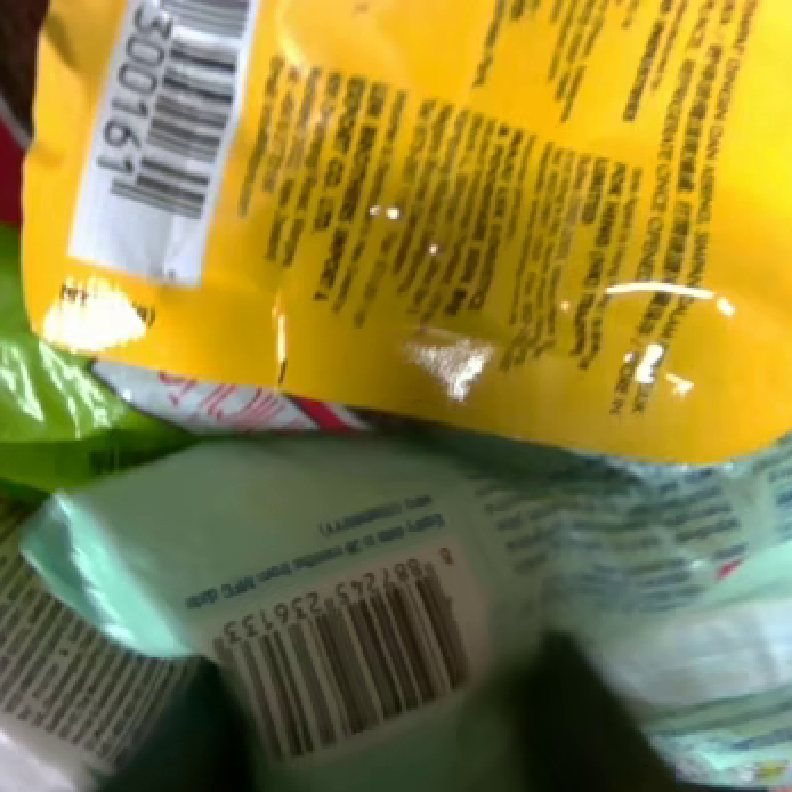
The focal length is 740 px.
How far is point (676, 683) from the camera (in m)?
0.092
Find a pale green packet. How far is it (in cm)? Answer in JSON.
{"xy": [361, 567], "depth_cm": 7.7}
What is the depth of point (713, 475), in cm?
9.3
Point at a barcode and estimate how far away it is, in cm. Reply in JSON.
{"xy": [341, 660], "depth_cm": 7.5}
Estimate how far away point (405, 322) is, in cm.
8.0
